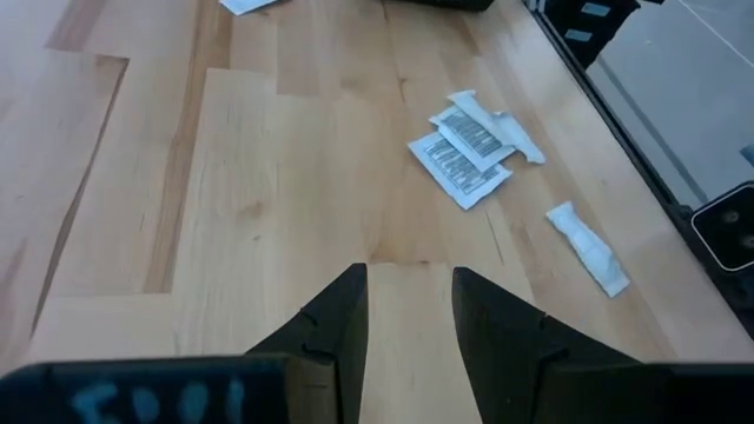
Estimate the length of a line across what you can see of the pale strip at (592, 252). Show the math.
Actual size: about 6.1 cm
Endpoints: (558, 206), (621, 290)
Apparent size = sqrt((621 - 558)^2 + (290 - 206)^2) = 105 px
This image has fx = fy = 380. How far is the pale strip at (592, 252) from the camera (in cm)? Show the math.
Distance = focal length * actual size / apparent size = 380 * 6.1 / 105 = 22.1 cm
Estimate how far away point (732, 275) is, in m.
0.234
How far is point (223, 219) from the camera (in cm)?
18.4
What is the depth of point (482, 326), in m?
0.083
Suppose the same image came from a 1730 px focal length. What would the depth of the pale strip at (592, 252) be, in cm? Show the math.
Distance = focal length * actual size / apparent size = 1730 * 6.1 / 105 = 100.5 cm
